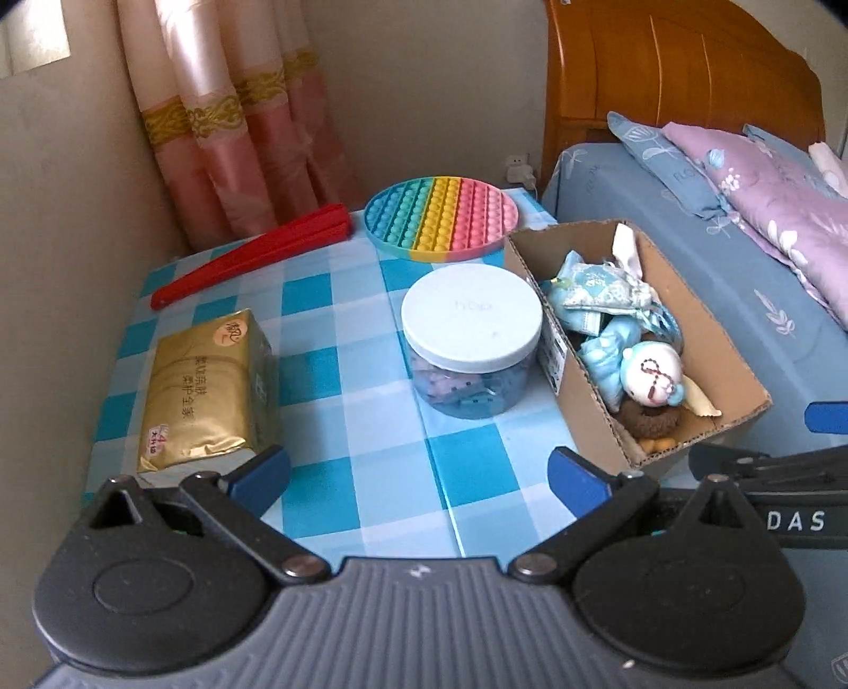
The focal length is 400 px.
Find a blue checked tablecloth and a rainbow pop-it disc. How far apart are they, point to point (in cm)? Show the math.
Blue checked tablecloth: pixel (339, 371), depth ~ 33.5 cm
Rainbow pop-it disc: pixel (443, 218), depth ~ 46.9 cm
Difference in the image plane ~ 20.9 cm
Depth difference = 46.9 - 33.5 = 13.4 cm
Total distance = sqrt(difference in the image plane**2 + depth difference**2) = sqrt(20.9**2 + 13.4**2) = 24.8 cm
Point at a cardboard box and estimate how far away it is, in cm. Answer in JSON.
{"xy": [705, 329], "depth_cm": 25.7}
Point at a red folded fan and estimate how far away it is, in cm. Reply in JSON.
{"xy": [255, 255], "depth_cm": 44.3}
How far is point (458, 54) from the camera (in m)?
0.885
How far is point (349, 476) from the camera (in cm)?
27.1
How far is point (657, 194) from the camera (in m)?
0.755
